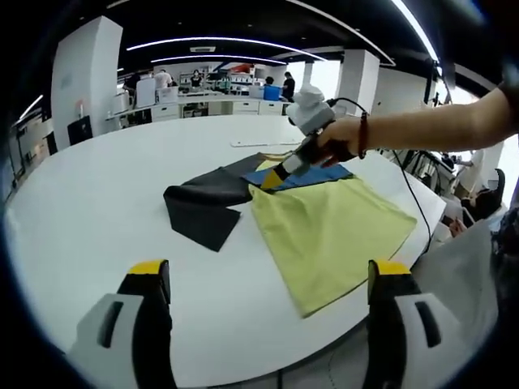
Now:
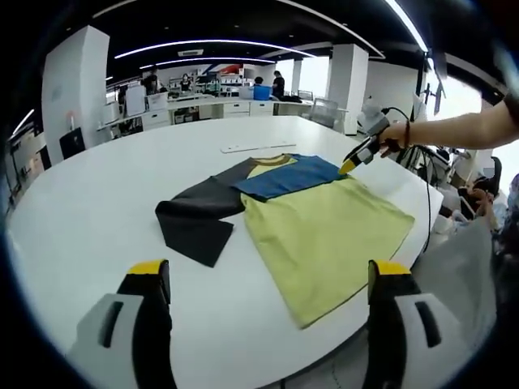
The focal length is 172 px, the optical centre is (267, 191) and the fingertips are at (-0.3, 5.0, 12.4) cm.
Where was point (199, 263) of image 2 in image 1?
[205, 247]
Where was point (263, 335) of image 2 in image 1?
[265, 322]
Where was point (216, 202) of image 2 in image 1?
[224, 190]
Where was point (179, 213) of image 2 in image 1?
[187, 198]
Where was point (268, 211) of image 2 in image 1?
[275, 202]
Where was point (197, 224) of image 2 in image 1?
[204, 209]
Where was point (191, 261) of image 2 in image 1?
[197, 245]
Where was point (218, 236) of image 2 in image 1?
[225, 223]
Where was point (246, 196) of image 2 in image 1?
[254, 187]
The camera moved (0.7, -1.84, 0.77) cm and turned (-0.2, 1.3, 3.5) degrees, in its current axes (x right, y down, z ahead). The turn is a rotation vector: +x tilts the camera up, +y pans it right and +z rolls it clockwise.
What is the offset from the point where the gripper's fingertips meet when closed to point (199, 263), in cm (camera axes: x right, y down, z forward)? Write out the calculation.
In image 1: (205, 247)
Lens distortion: too large to triangulate
Estimated depth ≈ 22.1 cm
Right of the camera ≈ -9.8 cm
Down from the camera ≈ 10.5 cm
From the fingertips = (right, down, depth) - fingertips = (-9.8, 10.5, 22.1) - (-0.3, 5.0, 12.4) = (-9.5, 5.5, 9.7) cm
Would closing now pinch that exact spot? no
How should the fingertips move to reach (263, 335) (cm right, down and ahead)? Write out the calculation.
In image 1: (265, 322)
Lens distortion: too large to triangulate
Estimated depth ≈ 14.5 cm
Right of the camera ≈ -0.4 cm
Down from the camera ≈ 16.4 cm
From the fingertips = (right, down, depth) - fingertips = (-0.4, 16.4, 14.5) - (-0.3, 5.0, 12.4) = (-0.1, 11.4, 2.1) cm
Would closing now pinch that exact spot? no
